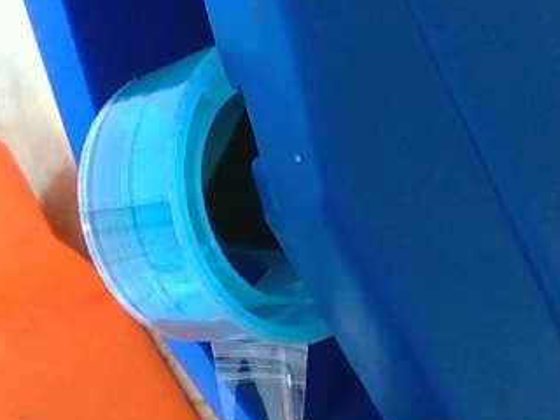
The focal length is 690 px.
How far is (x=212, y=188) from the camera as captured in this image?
0.08 metres

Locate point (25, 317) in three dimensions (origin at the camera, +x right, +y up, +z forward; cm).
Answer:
(-8.0, -3.4, 21.5)

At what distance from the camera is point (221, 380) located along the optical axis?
10.6cm

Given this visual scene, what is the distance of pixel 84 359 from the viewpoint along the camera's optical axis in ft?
0.71

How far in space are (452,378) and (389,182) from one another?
24 mm

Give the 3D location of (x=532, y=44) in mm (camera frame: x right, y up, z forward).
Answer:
(33, 22, 92)

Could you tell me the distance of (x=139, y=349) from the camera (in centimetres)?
23.2

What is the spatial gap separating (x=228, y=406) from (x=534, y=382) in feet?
0.16

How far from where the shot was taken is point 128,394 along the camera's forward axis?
0.712 ft

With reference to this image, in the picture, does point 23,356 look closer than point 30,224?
Yes

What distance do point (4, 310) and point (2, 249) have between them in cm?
2.0

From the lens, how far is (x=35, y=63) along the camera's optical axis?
25.8cm

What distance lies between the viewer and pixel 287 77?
70 millimetres

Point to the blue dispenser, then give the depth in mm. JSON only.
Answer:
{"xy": [438, 207], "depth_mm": 78}

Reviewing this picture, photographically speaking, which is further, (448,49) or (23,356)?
(23,356)

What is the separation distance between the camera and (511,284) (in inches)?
3.32

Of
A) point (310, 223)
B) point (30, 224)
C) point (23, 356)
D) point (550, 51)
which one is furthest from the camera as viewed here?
point (30, 224)
